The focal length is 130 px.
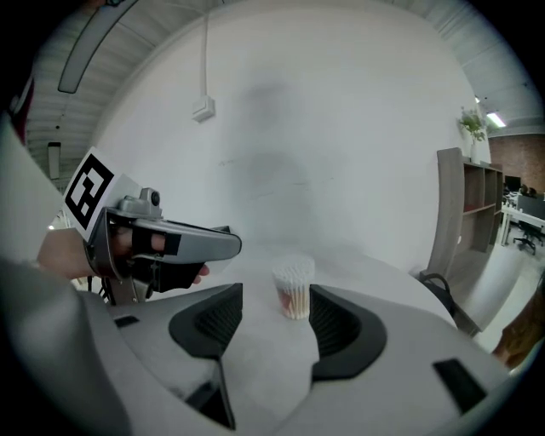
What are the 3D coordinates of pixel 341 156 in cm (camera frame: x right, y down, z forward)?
(22.7, -21.4, 38.3)

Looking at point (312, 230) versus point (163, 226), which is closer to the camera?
point (163, 226)

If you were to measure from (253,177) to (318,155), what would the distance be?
239 mm

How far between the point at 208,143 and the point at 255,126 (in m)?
0.206

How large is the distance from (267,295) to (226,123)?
1.881 feet

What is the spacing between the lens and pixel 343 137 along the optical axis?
36.5 cm

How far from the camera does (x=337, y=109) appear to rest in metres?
0.341

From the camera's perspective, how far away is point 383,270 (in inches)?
8.02

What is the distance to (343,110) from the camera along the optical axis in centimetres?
33.7

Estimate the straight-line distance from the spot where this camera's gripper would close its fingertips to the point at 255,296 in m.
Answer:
0.147

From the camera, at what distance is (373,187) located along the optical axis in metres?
0.387

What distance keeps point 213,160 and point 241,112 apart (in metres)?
0.215

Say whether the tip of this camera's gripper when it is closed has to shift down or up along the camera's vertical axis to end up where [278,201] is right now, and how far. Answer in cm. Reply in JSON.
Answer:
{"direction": "up", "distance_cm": 11.7}

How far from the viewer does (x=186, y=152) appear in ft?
1.552

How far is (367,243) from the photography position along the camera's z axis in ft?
1.437

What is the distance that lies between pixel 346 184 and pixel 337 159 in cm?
8.9

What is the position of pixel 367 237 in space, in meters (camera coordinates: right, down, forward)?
(0.359, 0.070, 0.432)

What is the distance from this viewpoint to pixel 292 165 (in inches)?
16.51

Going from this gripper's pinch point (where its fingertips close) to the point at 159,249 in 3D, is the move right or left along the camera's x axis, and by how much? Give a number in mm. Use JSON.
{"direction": "left", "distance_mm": 92}

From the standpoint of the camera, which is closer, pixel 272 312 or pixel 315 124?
pixel 272 312

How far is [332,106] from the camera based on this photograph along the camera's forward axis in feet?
1.120

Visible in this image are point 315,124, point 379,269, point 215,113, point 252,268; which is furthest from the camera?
point 215,113

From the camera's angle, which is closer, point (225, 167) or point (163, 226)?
point (163, 226)

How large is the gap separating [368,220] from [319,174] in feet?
0.829

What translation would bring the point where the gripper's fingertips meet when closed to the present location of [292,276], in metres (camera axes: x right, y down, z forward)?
(0.028, 0.012, 0.032)

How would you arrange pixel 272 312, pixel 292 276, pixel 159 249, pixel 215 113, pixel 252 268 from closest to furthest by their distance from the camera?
pixel 159 249, pixel 292 276, pixel 272 312, pixel 252 268, pixel 215 113

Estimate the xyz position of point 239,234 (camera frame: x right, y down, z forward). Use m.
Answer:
(-0.142, 0.064, 0.517)
